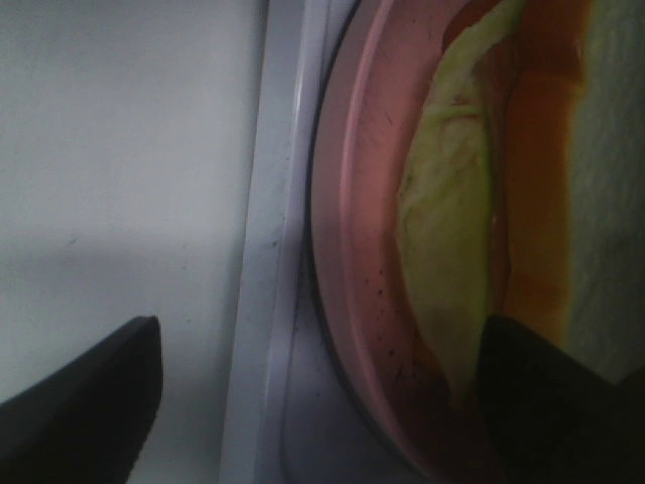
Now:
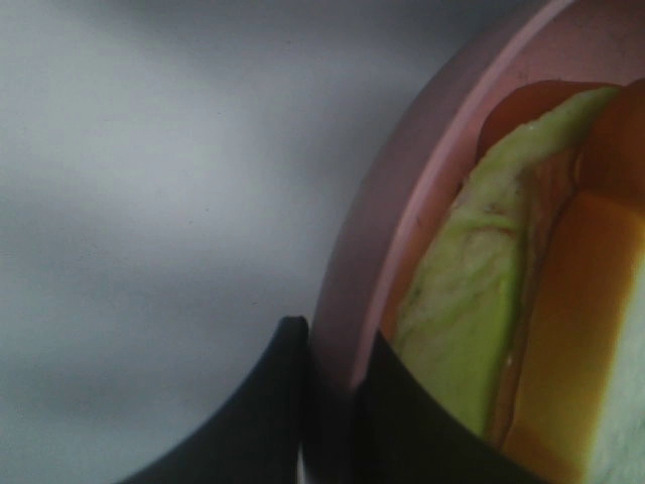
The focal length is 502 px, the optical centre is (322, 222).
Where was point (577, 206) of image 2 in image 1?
moved
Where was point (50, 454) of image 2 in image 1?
out of view
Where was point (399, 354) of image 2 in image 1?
moved
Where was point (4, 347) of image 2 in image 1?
out of view
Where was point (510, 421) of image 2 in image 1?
moved
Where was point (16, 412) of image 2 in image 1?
out of view
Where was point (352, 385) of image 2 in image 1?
on the gripper
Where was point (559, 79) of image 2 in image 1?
out of view
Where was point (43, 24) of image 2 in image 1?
out of view
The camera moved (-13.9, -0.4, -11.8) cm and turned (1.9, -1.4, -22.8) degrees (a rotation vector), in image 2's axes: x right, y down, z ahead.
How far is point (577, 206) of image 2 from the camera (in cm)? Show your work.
In image 1: it moved, so can't triangulate
Estimated depth ≈ 11.2 cm
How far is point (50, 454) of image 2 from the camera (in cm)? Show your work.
In image 1: out of view, so can't triangulate
Estimated depth ≈ 23.9 cm
